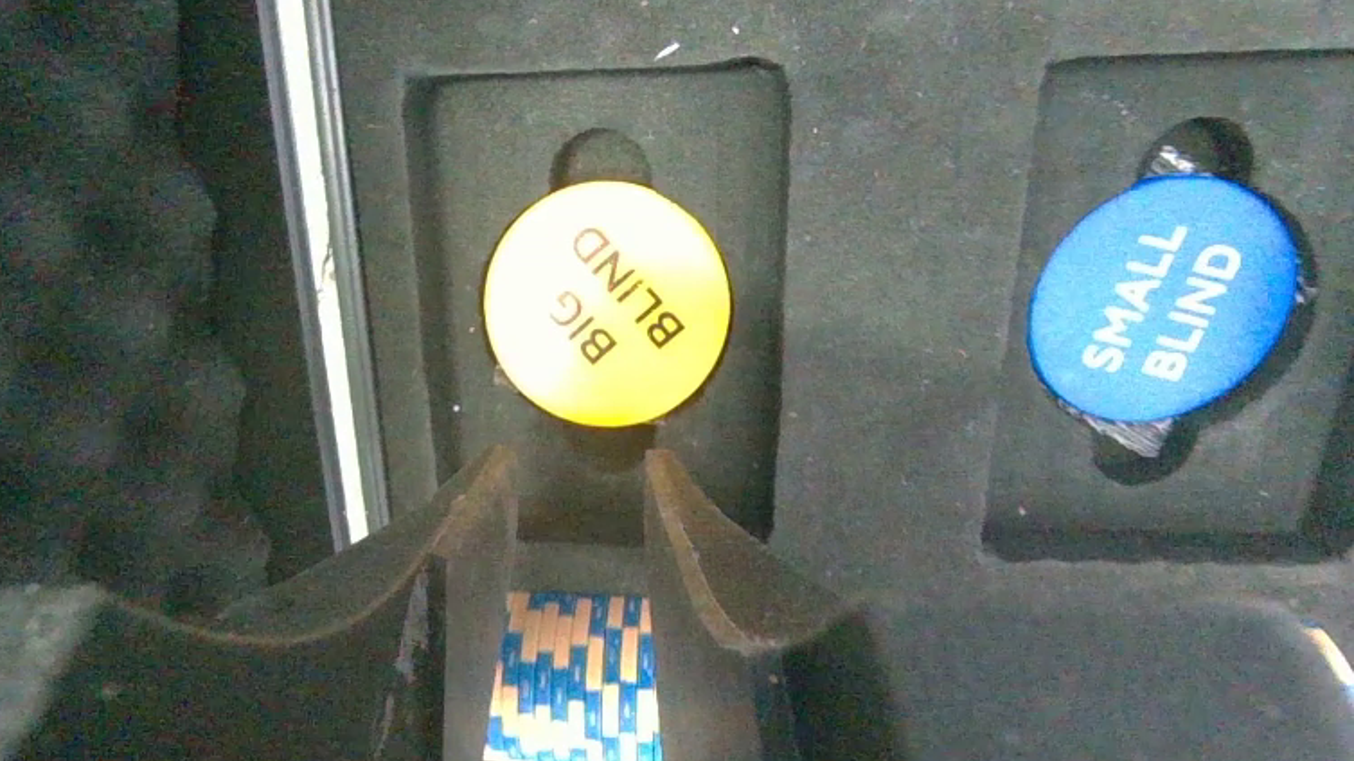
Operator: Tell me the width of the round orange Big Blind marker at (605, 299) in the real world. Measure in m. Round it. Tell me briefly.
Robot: Maybe 0.05 m.
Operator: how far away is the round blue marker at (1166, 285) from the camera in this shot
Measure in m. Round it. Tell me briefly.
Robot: Looks like 0.15 m.
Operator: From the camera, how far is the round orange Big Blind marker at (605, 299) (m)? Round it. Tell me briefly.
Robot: That's 0.16 m.
